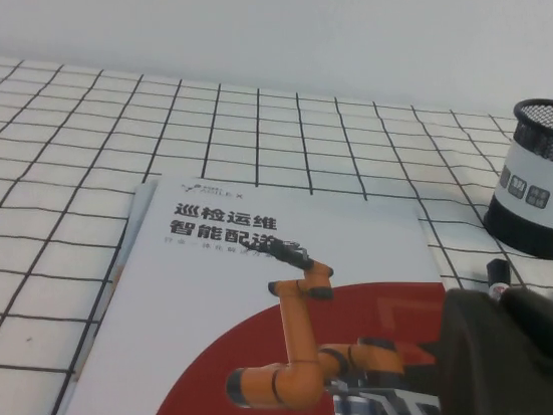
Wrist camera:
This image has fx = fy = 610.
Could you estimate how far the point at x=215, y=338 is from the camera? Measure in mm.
346 millimetres

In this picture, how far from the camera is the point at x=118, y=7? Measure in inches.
27.8 inches

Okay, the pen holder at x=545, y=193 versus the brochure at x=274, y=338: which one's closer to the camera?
the brochure

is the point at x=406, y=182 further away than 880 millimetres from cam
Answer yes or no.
no

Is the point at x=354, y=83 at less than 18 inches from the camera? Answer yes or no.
no

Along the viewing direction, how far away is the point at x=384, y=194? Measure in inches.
21.2 inches

